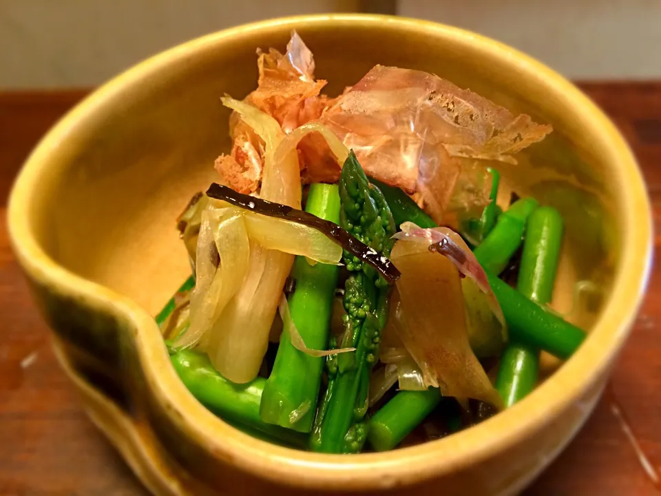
Q1. Relative to the camera, is the green asparagus spear at column 359, row 317 nearer than pixel column 282, row 85? Answer yes or no.
A1. yes

Q2. Distance, the green asparagus spear at column 359, row 317 to the black seaweed piece at column 311, row 222? Use a full sentence.
A2. A string stretched from the green asparagus spear at column 359, row 317 to the black seaweed piece at column 311, row 222 would measure 2.0 centimetres.

Q3. Where along the depth axis is the pale sliced vegetable at column 264, row 262, counting from the camera? Use a full sentence.
A3. The distance between the lens and the pale sliced vegetable at column 264, row 262 is 18.1 centimetres.

Q4. Please report the distance between the lens and the black seaweed piece at column 311, row 222. Use a full sentence.
A4. From the lens, the black seaweed piece at column 311, row 222 is about 17.6 centimetres away.

Q5. What is the distance between the camera and pixel column 162, row 260? Use a full sentence.
A5. From the look of it, pixel column 162, row 260 is 23.0 centimetres from the camera.

Q6. From the camera, how far is pixel column 154, row 380? Use a full sentence.
A6. Seen from the camera, pixel column 154, row 380 lies at a depth of 15.9 centimetres.

Q7. Pixel column 246, row 262 — depth? Use a full sentence.
A7. Pixel column 246, row 262 lies at roughly 18.0 centimetres from the camera.

